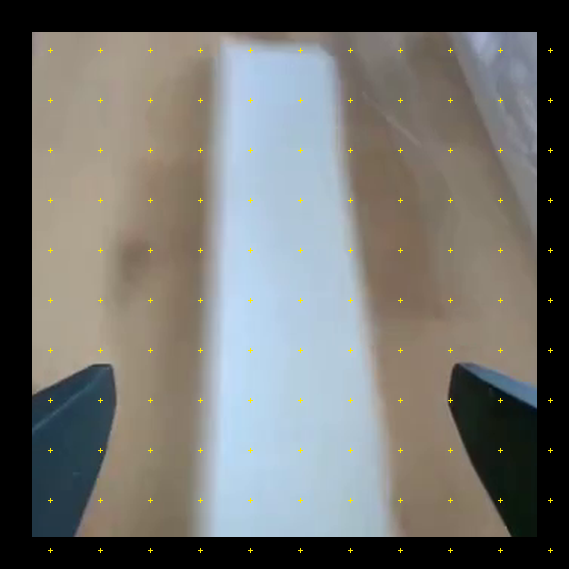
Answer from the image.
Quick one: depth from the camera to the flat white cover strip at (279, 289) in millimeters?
174

